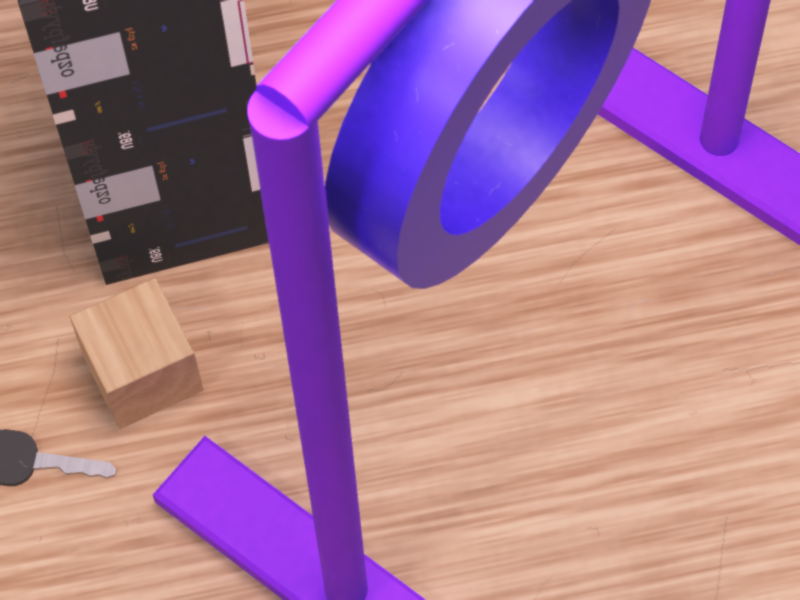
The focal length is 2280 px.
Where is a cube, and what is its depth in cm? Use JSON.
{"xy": [137, 353], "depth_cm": 84.0}
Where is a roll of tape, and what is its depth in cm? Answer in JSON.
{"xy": [437, 109], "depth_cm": 54.4}
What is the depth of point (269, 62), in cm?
93.5
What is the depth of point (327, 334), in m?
0.614
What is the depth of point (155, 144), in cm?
80.9
